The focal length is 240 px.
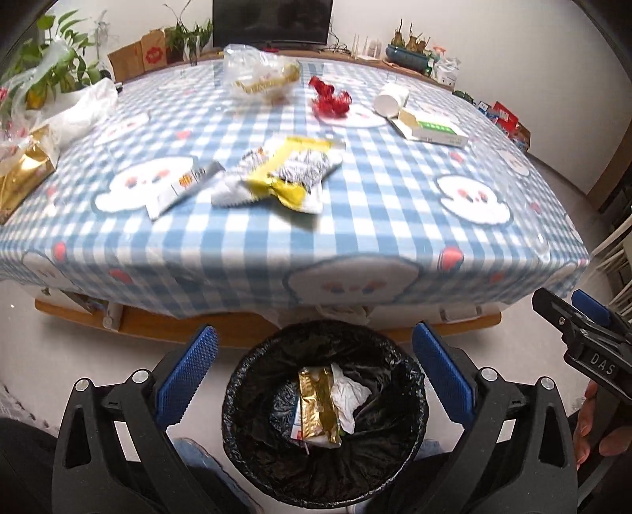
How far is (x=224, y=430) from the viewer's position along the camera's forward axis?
0.239 meters

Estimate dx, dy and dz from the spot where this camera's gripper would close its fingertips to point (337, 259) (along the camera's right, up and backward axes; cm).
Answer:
(1.6, 3.5, -2.8)

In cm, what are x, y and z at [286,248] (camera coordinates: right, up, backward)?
(-1.8, 0.7, -15.5)

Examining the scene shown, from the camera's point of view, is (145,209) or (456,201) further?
(456,201)

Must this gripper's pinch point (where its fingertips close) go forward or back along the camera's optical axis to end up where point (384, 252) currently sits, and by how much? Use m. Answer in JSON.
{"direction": "forward", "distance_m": 0.032}

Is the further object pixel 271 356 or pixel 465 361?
pixel 271 356

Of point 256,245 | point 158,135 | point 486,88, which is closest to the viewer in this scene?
point 256,245

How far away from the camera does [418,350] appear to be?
0.345ft

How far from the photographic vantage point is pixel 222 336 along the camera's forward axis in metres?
0.403

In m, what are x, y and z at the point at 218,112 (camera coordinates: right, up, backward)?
(-0.124, 0.191, -0.257)

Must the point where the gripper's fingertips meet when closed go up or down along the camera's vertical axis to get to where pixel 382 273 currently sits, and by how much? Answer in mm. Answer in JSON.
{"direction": "up", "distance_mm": 25}

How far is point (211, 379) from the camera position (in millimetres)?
490

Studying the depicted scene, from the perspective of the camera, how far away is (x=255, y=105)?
0.901ft

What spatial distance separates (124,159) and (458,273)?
360mm

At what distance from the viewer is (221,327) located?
16.03 inches

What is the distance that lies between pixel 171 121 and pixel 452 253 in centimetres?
35.4

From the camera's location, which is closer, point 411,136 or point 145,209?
point 145,209

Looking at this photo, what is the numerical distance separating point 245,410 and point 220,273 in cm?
23.9

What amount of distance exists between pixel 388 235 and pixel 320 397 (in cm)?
38.6

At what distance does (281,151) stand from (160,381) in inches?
7.53

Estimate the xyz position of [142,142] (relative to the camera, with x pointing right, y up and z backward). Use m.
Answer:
(-0.207, 0.141, -0.214)

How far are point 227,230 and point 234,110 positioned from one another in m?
0.209

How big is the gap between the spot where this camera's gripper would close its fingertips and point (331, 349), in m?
0.268

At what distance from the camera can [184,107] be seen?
0.271 metres

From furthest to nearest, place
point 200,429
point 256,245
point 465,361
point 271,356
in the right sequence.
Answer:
1. point 200,429
2. point 271,356
3. point 256,245
4. point 465,361

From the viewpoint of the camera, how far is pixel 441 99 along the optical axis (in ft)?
1.465

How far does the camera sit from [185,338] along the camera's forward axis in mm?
391
